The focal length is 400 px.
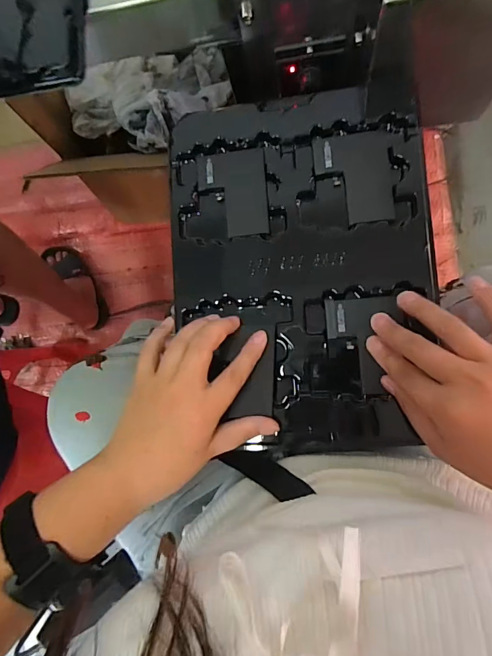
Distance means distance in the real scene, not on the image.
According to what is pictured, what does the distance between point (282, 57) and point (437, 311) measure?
0.832 feet

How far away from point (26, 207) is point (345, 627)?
1336 millimetres

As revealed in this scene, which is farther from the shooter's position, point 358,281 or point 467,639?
point 358,281

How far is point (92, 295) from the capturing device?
3.639ft

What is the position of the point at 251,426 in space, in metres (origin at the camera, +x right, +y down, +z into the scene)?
(0.004, 0.075, 0.308)

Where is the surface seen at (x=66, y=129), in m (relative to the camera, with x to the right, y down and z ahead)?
(-0.359, -0.397, 0.805)

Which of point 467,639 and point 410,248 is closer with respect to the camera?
point 467,639

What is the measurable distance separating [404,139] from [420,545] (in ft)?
0.983

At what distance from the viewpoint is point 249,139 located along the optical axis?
34.7 cm

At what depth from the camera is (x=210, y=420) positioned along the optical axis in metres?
0.294

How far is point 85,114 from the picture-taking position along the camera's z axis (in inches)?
32.15

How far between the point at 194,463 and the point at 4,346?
106.1 cm

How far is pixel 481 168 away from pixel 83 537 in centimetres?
114.4

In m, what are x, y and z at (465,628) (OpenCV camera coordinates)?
(0.073, 0.100, 0.134)

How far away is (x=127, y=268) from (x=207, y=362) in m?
0.877

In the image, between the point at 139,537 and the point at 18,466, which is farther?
the point at 18,466

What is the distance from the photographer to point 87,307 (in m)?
1.087

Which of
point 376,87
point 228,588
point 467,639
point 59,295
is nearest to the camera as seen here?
point 467,639

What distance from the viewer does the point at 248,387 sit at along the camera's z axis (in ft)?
1.049

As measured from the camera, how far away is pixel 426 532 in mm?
174

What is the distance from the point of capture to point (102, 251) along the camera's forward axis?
1.132 meters

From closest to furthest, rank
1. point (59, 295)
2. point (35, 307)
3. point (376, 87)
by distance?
1. point (376, 87)
2. point (59, 295)
3. point (35, 307)

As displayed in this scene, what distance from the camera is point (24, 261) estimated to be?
35.84 inches
